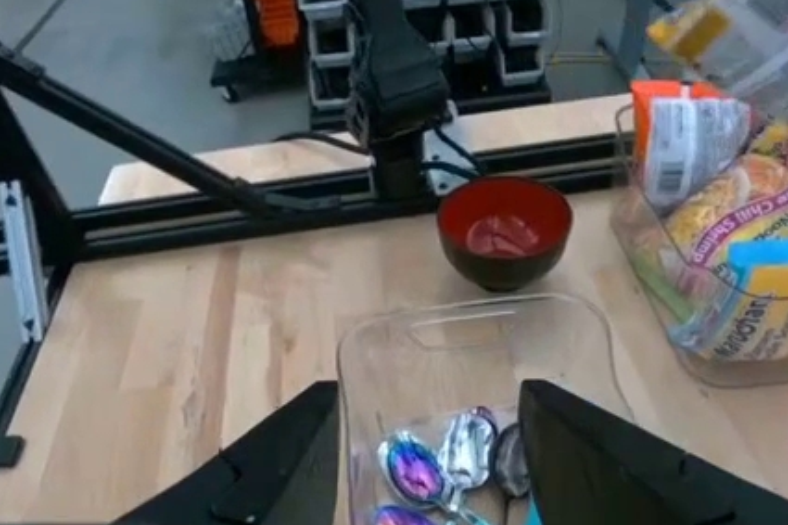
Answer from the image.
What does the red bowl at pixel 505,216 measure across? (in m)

Something like 0.107 m.

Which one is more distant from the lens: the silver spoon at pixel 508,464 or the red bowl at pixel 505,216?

The red bowl is deeper.

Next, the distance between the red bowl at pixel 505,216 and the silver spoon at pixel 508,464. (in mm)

Somewhere around 239 mm.

